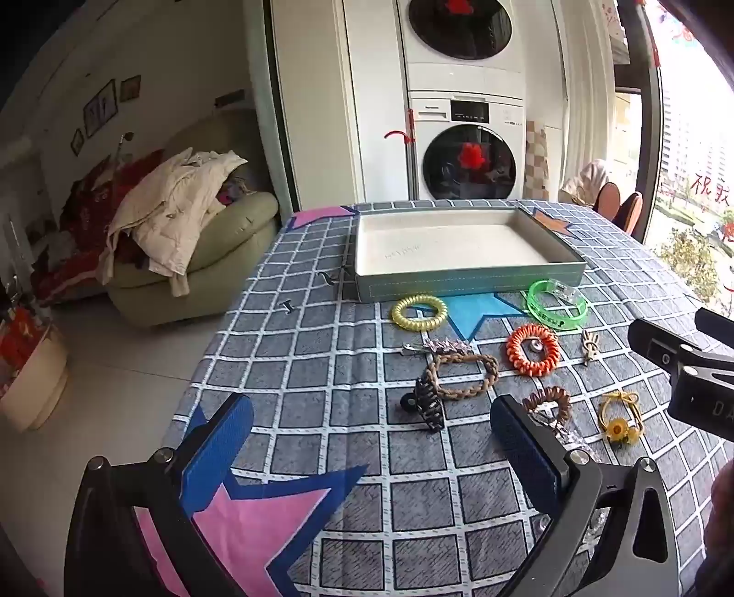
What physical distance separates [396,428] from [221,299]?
42.53 inches

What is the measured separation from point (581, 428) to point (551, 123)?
176.3cm

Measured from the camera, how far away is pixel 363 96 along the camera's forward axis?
3.579ft

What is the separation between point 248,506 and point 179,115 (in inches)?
100.62

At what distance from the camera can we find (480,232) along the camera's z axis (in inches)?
17.10

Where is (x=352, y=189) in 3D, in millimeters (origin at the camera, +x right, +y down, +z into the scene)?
(-75, -531, 1124)

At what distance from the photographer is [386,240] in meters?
0.433

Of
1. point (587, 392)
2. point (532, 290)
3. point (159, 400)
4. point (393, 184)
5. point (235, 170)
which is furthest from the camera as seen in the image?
point (393, 184)

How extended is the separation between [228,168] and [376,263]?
104.7 cm

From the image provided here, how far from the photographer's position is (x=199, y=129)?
1176 mm

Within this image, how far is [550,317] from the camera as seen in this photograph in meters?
0.248

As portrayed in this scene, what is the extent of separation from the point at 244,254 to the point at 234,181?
0.420m

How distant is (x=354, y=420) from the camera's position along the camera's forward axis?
0.658ft

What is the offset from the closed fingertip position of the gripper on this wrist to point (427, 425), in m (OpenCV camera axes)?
(0.042, 0.046, 0.061)

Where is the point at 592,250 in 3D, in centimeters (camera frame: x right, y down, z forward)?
(39.2, -11.3, 37.8)

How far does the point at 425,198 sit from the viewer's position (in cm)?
137.2

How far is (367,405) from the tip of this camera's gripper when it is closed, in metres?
0.087

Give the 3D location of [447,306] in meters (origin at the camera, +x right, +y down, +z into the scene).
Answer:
(0.083, -0.008, 0.296)

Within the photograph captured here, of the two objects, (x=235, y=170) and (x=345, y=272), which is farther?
(x=235, y=170)

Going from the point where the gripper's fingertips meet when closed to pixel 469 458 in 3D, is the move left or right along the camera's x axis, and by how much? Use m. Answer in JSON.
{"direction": "right", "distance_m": 0.067}

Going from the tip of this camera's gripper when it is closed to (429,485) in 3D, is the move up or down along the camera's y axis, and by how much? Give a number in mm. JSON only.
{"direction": "down", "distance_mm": 75}

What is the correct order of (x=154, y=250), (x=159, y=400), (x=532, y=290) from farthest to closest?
1. (x=159, y=400)
2. (x=154, y=250)
3. (x=532, y=290)

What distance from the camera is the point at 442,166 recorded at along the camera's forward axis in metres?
1.252

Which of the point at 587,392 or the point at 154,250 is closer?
the point at 587,392

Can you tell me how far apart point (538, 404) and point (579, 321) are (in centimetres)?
13.6

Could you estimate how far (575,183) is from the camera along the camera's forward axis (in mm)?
907

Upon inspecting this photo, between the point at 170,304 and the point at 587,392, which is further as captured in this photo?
the point at 170,304
